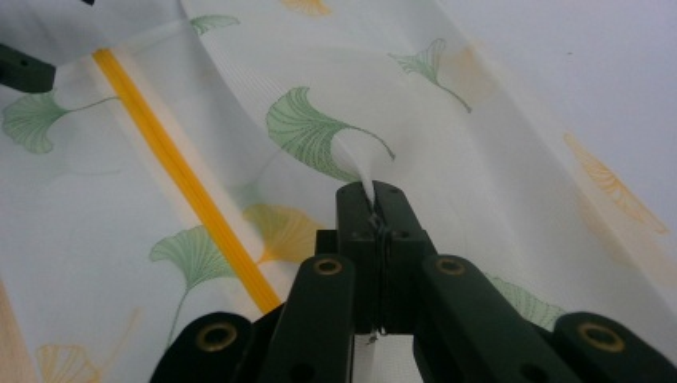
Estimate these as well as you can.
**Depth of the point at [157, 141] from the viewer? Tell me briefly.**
0.210m from the camera.

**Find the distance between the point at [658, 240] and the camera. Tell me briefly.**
It's 0.183m away.

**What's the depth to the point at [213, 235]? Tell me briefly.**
I'd estimate 0.182m.

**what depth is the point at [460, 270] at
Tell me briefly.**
0.073m.

